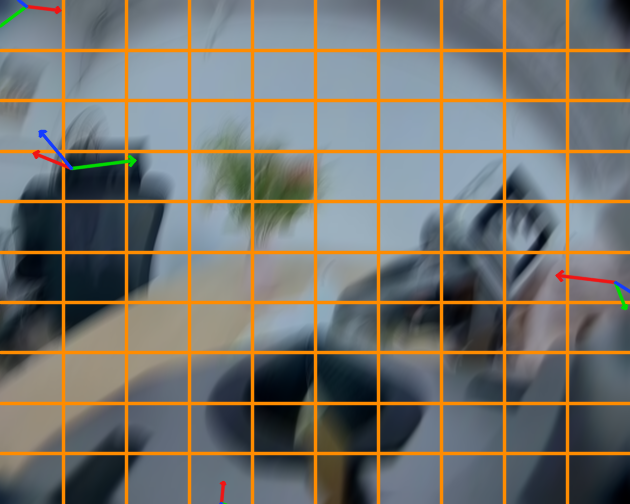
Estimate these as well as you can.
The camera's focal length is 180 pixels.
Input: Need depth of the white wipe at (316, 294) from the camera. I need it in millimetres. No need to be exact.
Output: 156
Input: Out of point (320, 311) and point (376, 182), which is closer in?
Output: point (320, 311)
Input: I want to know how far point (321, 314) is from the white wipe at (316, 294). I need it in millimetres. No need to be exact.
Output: 18
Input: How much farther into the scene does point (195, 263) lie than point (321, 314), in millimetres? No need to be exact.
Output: 716
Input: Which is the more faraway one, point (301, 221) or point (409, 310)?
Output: point (301, 221)
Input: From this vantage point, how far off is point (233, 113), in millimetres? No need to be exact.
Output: 737
